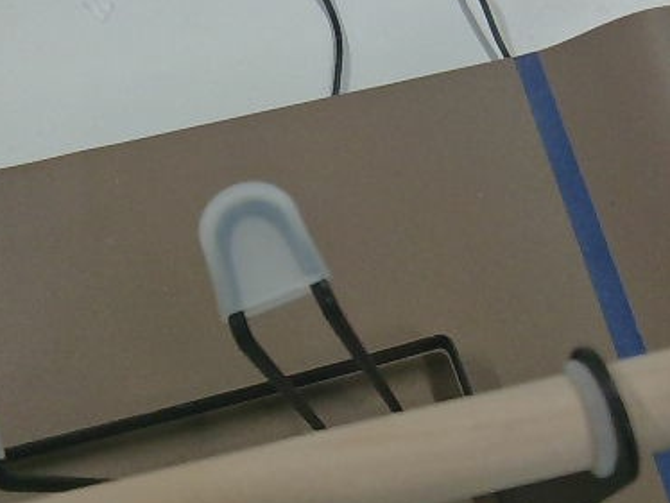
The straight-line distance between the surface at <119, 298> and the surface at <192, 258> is 3 cm.
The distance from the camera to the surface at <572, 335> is 30 cm.
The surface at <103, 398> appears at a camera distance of 31 cm.
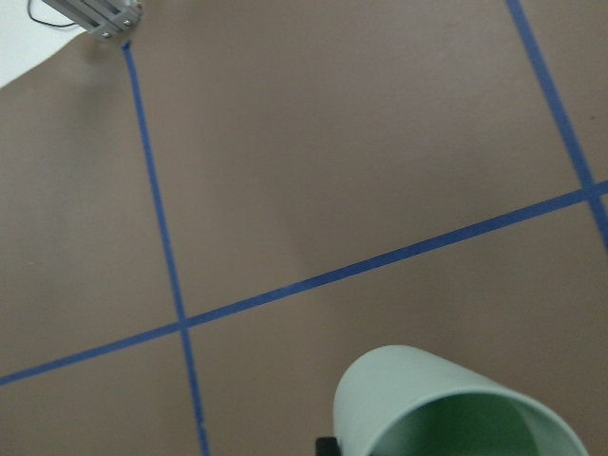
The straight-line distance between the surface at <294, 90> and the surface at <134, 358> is 33 cm.
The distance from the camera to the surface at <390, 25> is 42 cm.
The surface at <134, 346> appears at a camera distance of 47 cm.
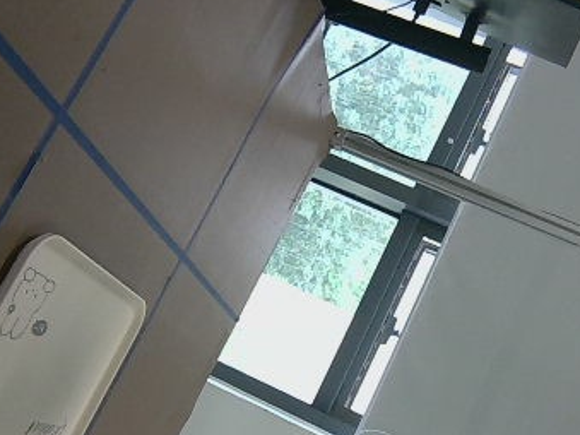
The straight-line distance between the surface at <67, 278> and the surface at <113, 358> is 21 cm.
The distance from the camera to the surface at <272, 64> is 105 cm.
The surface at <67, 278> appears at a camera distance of 77 cm.
